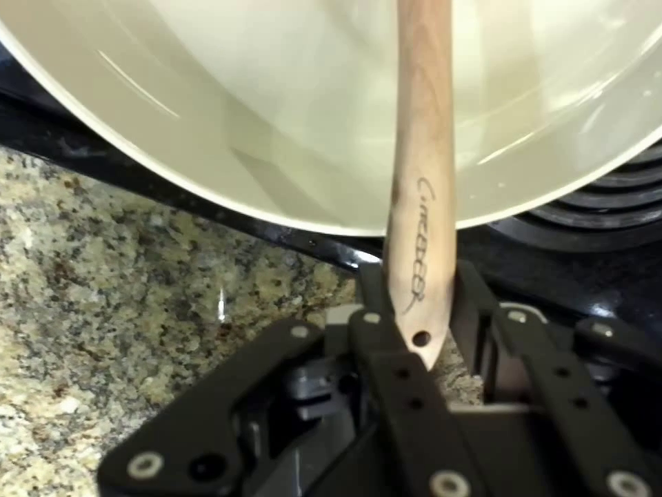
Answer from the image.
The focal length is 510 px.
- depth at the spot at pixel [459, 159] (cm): 23.1
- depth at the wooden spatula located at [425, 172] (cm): 16.2
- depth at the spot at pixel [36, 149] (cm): 22.1
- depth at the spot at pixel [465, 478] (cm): 7.0
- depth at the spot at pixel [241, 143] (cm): 21.4
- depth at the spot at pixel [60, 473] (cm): 40.7
